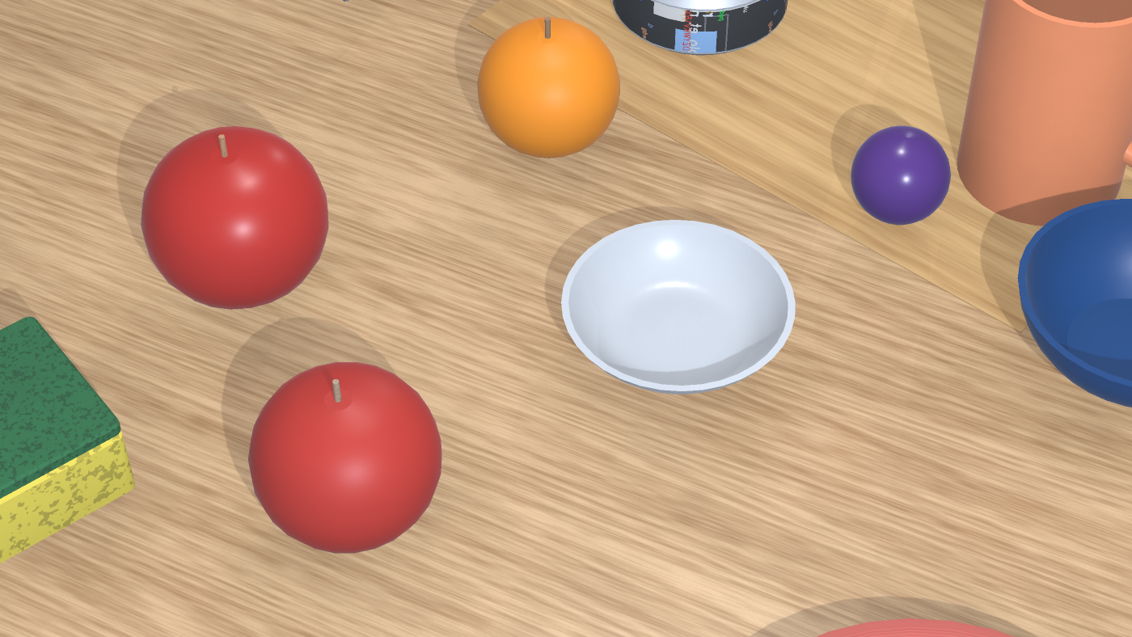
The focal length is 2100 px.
* **the bowl at (677, 306) depth:** 0.883 m
* **the ball at (901, 175) depth:** 0.889 m
* **point (1069, 134) depth:** 0.879 m
* **point (363, 292) depth:** 0.896 m
* **point (895, 352) depth:** 0.870 m
* **point (292, 196) depth:** 0.850 m
* **point (1100, 372) z-depth:** 0.812 m
* **depth to point (35, 490):** 0.787 m
